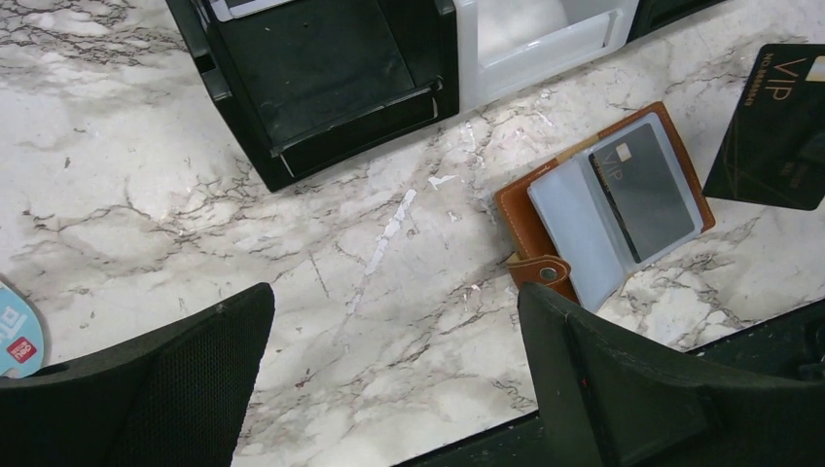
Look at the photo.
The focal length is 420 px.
* **sideways move to the brown card holder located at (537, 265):** right 3.0 inches
* **the dark card located at (769, 164) fingertip range:** 8.3 inches
* **the brown card holder offset from the fingertips along pointing direction:** 2.4 inches
